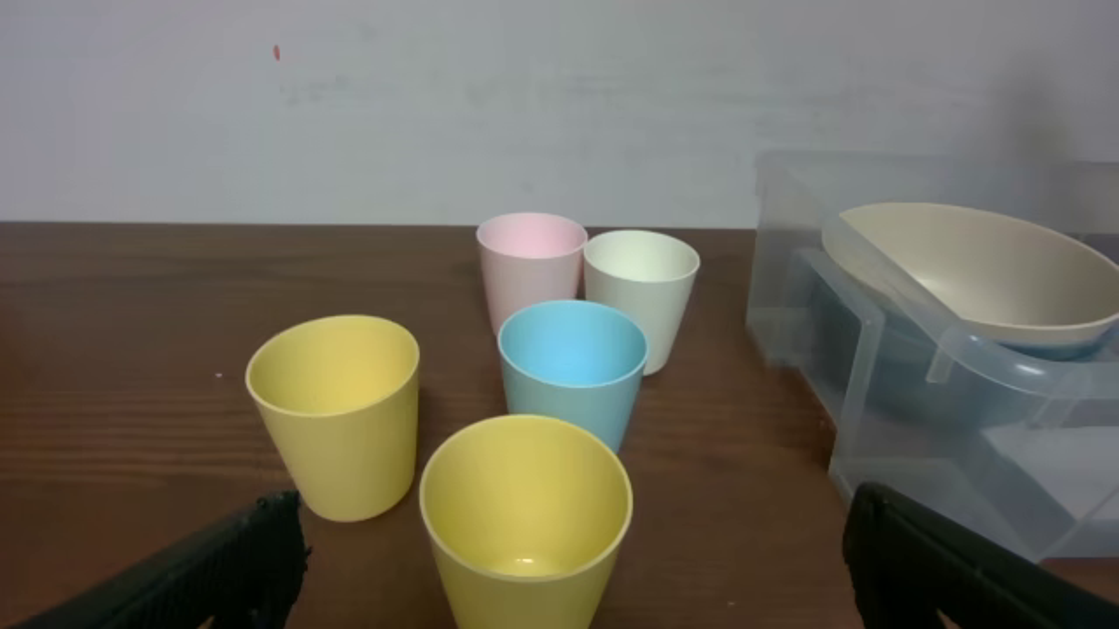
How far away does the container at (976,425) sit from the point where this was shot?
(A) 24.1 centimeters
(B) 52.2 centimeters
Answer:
A
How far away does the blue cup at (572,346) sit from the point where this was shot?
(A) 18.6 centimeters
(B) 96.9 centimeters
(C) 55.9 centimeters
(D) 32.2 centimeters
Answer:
D
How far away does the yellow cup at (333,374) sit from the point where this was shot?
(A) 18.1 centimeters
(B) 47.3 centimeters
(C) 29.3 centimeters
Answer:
C
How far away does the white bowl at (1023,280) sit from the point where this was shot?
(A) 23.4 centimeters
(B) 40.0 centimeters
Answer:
B
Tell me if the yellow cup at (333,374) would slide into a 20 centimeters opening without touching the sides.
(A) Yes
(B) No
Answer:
A
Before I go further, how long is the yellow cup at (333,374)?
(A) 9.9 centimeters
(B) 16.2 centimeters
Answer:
A
